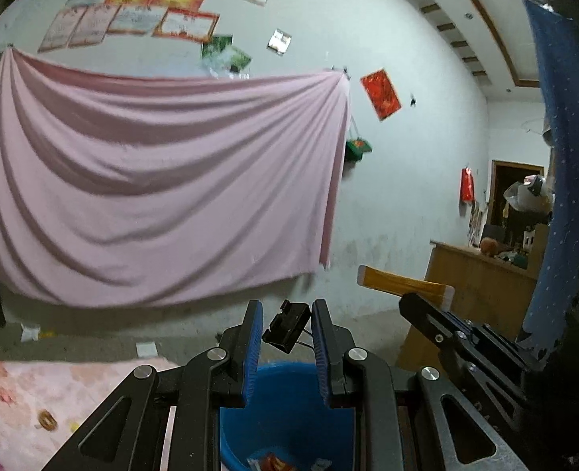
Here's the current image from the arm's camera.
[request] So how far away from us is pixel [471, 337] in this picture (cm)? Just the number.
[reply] 11.4
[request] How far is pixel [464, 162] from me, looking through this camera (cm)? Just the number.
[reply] 214.1
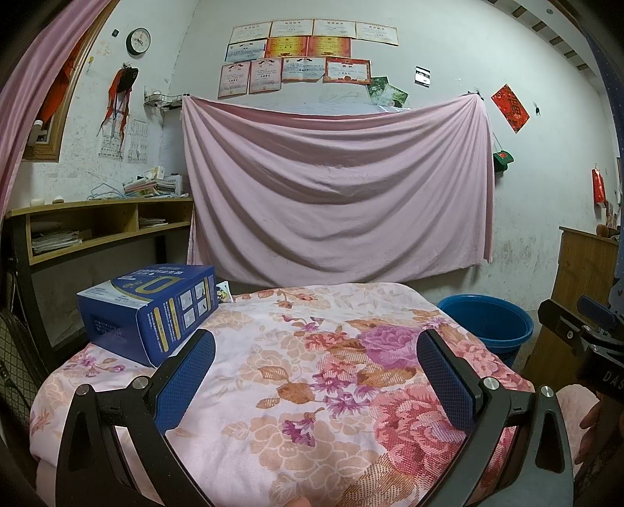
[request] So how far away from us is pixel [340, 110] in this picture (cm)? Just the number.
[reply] 115.1
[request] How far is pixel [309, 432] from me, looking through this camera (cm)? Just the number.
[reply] 14.8
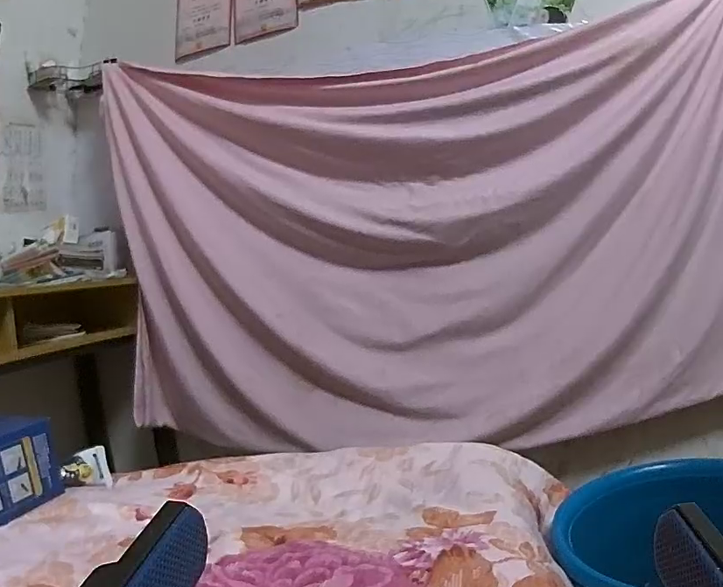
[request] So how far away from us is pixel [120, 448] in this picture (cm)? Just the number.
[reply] 157.6
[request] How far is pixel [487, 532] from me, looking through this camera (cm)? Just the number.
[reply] 32.4
